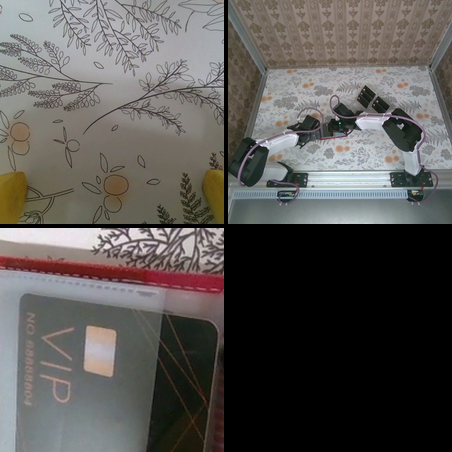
- From the camera, how far is the card holder seen at (100, 269)? No need to be exact.
- approximately 11 centimetres
- What is the true 3D distance from the credit card seen at (67, 412) to the card holder seen at (100, 269)? No need to be exact.
- approximately 4 centimetres
- In this photo, does the spot at (55, 299) lie less than 20 centimetres from the point the shot was taken from?
- yep
- How long would a straight line from the spot at (159, 409) to the spot at (36, 374) be? No need to be exact.
- approximately 4 centimetres
- What is the distance between the camera and the spot at (108, 228)? No need to be exact.
- approximately 11 centimetres
